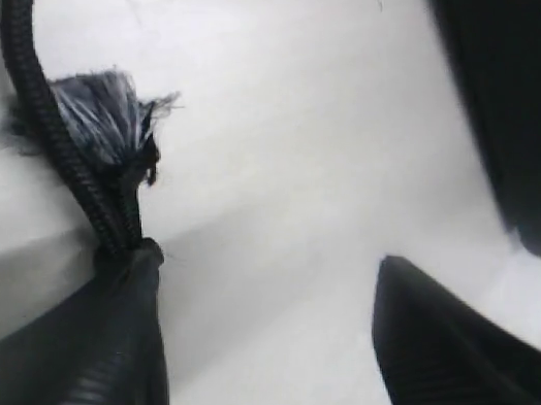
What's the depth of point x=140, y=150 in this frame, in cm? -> Around 15.0 cm.
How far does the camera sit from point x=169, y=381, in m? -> Around 0.174 m.
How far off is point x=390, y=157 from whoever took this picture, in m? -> Roughly 0.234 m from the viewpoint.
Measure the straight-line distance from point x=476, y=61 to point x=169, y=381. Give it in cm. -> That's roughly 19.6 cm.
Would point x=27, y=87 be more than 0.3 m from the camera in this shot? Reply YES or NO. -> NO
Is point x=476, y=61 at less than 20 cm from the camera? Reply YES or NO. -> NO
